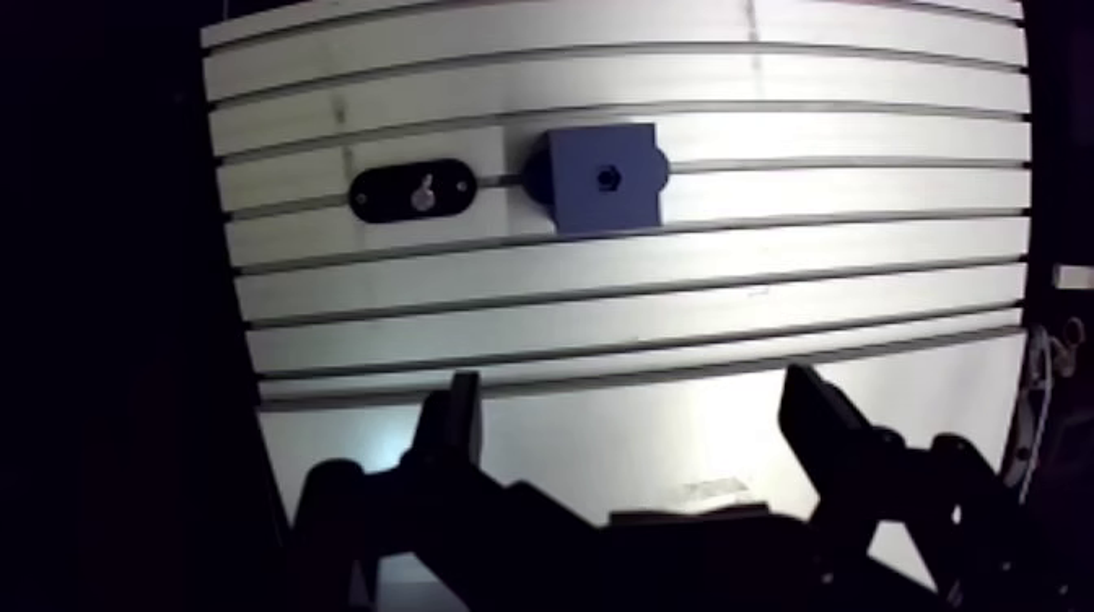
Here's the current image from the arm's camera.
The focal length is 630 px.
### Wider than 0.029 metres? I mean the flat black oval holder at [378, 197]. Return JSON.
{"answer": true}

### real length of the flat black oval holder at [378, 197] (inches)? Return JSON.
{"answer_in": 4}

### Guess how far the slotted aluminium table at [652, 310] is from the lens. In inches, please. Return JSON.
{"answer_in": 21}

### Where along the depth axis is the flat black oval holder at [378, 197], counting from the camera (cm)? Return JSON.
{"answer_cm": 49}

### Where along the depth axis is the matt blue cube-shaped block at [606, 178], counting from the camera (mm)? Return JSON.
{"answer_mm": 434}

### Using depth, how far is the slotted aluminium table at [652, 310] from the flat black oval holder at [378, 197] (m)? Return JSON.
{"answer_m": 0.24}

